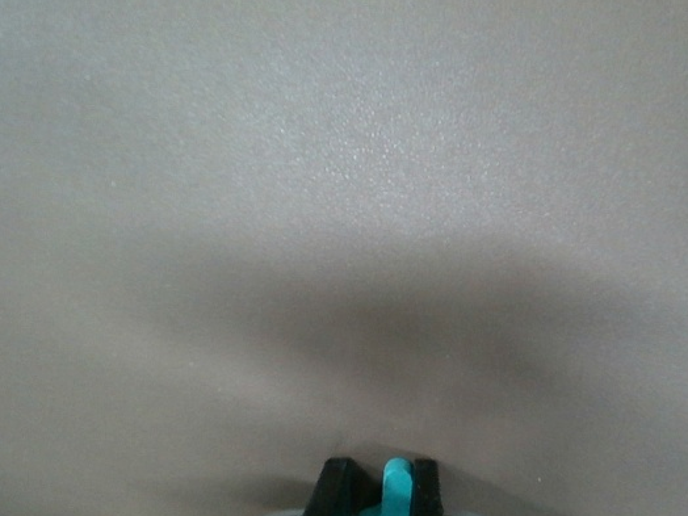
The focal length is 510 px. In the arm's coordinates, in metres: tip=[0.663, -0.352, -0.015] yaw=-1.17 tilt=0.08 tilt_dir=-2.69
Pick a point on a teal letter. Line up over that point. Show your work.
Teal letter: at (387, 504)
Spot straight below the gripper: (381, 489)
Gap right in the picture ≈ 0.003 m
Gap up in the picture ≈ 0.004 m
Picture right, in the arm's axes = (cos(yaw), sin(yaw)) = (cos(-1.17), sin(-1.17)) = (0.390, -0.921)
Picture up, in the arm's axes = (-sin(yaw), cos(yaw)) = (0.921, 0.390)
Move = gap right * picture right + gap up * picture up = 0.003 * (0.390, -0.921) + 0.004 * (0.921, 0.390) = (0.005, -0.001) m
Goal = tip + move = (0.663, -0.352) + (0.005, -0.001) = (0.668, -0.353) m
Distance to move = sqrt(0.005^2 + (-0.001)^2) = 0.005 m
Already lined up (within 0.02 m)? 0.005 < 0.02, so yes
